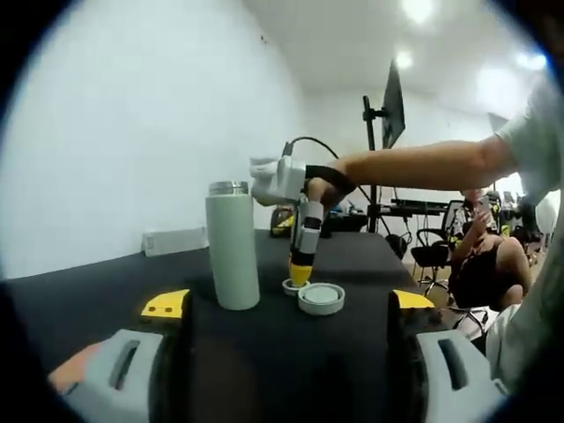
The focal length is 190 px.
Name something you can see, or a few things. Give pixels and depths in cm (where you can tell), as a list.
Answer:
- round pale lid [321, 298]: 21.7 cm
- black table [97, 295]
- seated person [480, 264]
- flat white strip [176, 240]: 44.4 cm
- pole [370, 137]: 86.9 cm
- small white slotted insert [292, 285]: 25.9 cm

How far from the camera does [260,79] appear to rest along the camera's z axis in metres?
1.15

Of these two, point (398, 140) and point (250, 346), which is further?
point (398, 140)

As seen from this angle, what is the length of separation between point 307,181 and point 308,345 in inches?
7.62

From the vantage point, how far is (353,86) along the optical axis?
2096 millimetres

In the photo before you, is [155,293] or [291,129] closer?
[155,293]

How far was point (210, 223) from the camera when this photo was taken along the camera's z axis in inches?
8.15

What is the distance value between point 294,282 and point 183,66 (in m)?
0.87

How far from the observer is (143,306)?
17.8cm

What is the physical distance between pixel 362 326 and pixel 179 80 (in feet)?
2.93

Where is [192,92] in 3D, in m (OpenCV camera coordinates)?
(-0.396, -0.504, 0.595)

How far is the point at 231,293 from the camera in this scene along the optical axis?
0.21 metres

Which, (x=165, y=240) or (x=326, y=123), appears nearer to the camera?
(x=165, y=240)

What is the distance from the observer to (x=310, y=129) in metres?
2.44

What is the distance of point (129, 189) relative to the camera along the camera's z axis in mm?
398

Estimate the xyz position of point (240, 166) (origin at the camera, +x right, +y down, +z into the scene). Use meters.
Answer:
(-0.253, -0.248, 0.980)

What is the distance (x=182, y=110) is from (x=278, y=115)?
1.07 metres

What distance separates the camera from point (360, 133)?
221.9 centimetres
